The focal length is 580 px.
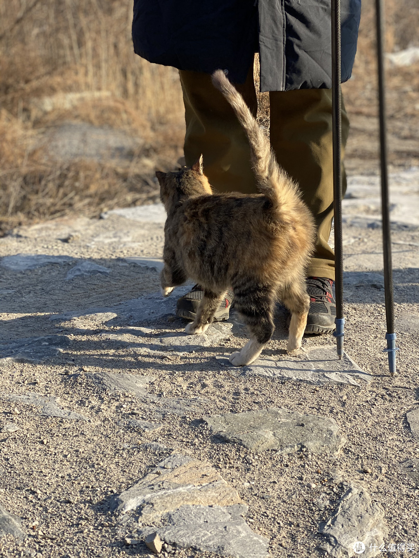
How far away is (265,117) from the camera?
3.04 m

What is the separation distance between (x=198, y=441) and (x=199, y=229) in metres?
0.95

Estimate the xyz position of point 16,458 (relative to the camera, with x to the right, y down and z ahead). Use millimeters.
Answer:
(-691, 644, 2092)

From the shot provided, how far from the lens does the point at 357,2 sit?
2.88m

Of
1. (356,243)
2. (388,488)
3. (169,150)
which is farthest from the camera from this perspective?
(169,150)

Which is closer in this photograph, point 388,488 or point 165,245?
point 388,488

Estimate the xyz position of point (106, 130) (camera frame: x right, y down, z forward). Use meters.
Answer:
(-1.44, -2.07, 8.12)

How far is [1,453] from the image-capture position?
6.93 feet

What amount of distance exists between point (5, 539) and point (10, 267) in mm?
2608

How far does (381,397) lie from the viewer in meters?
2.46

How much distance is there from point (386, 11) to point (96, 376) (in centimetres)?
1309

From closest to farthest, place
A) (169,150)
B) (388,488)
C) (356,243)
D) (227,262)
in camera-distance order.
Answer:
1. (388,488)
2. (227,262)
3. (356,243)
4. (169,150)

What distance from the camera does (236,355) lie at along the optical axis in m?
2.71

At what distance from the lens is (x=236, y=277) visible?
8.36 feet

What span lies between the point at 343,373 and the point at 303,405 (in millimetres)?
331

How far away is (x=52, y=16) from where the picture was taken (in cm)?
857

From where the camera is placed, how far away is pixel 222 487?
1.95 m

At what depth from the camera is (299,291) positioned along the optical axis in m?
2.71

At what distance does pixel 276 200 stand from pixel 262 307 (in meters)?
0.47

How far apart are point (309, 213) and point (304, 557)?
1.50 m

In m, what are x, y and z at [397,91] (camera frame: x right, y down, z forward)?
(3.59, -3.58, 11.12)

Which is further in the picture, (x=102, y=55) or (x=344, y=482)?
(x=102, y=55)

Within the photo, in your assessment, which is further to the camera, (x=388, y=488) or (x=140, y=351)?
(x=140, y=351)
